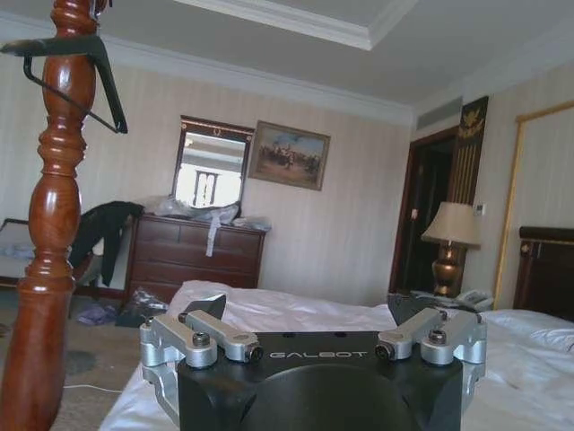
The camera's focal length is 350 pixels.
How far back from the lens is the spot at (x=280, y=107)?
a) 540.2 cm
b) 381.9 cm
b) 381.9 cm
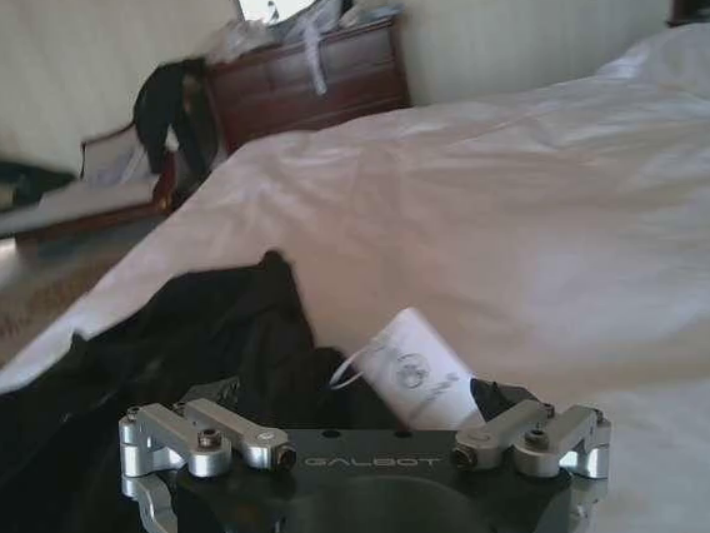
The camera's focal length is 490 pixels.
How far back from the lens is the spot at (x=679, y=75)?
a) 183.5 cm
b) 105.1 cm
b) 105.1 cm
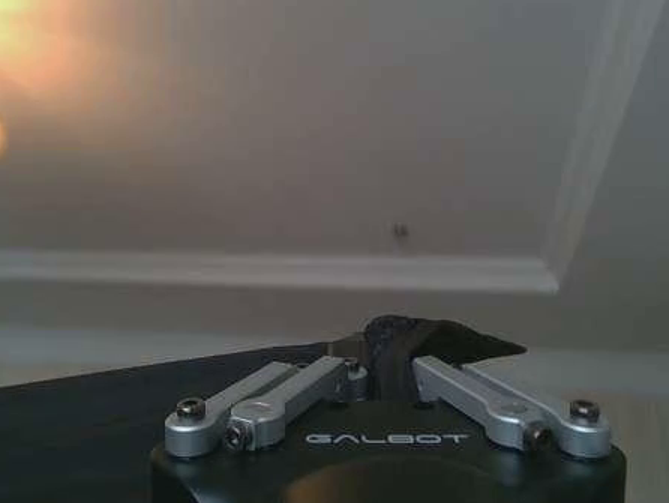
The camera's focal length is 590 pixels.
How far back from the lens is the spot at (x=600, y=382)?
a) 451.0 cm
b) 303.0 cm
b) 303.0 cm
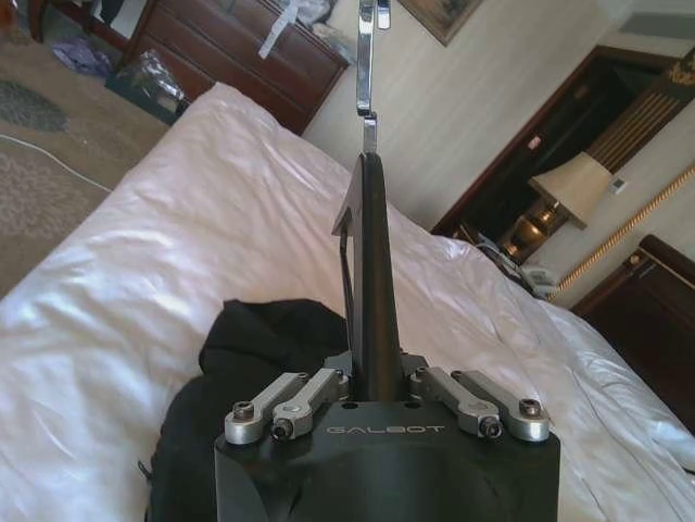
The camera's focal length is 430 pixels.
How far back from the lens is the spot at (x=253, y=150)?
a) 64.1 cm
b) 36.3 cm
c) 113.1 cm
c) 113.1 cm
